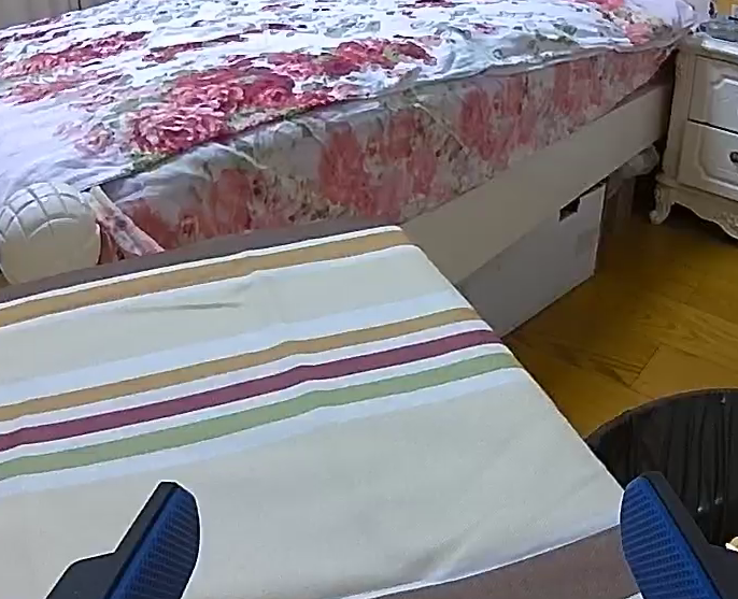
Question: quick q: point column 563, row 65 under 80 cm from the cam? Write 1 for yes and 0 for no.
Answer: 0

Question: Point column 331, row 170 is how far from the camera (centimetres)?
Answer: About 77.6 cm from the camera.

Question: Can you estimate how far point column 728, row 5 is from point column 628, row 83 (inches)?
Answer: I'd say 25.6 in.

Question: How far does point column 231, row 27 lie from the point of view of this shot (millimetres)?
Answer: It's roughly 1085 mm from the lens.

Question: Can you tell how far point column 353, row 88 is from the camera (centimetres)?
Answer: Its depth is about 79.3 cm.

